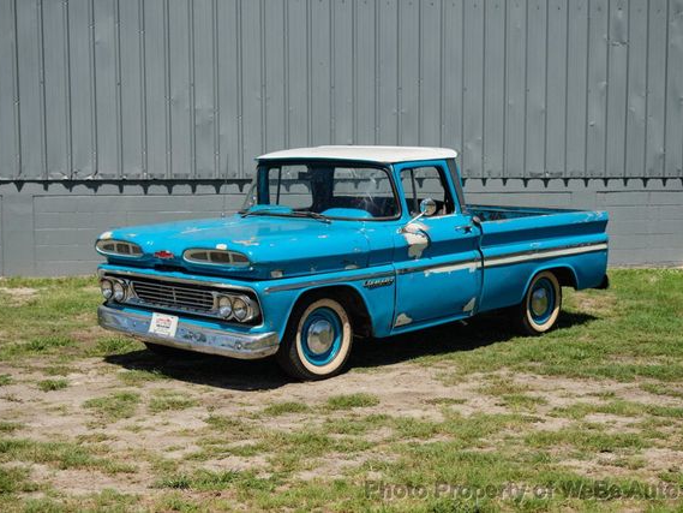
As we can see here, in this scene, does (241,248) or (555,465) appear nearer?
(555,465)

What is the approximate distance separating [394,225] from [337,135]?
18.2 ft

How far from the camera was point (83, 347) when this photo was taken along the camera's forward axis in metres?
9.58

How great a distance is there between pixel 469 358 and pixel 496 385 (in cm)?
97

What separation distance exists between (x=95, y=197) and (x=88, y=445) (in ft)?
24.5

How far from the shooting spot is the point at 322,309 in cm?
829

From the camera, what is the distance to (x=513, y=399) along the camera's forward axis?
7.66 metres

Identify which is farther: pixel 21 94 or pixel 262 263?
pixel 21 94

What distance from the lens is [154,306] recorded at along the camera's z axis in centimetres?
841

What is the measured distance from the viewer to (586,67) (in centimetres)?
1479

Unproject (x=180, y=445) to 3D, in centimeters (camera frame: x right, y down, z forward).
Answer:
(-93, 109, 651)

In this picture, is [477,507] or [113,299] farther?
[113,299]

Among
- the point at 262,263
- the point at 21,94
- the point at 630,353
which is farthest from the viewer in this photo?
the point at 21,94

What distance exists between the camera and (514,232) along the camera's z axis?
9727 millimetres

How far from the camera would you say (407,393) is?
7.92 metres

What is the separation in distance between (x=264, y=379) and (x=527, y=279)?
9.11 ft

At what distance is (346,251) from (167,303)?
4.51 ft

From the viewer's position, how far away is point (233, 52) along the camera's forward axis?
1380cm

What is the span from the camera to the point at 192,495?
5582 millimetres

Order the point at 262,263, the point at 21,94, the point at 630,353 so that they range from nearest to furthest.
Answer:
1. the point at 262,263
2. the point at 630,353
3. the point at 21,94

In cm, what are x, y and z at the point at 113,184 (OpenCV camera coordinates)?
(-276, -87, 1363)

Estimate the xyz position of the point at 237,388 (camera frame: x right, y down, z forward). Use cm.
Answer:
(-75, 95, 807)

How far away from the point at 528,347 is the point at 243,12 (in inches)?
249
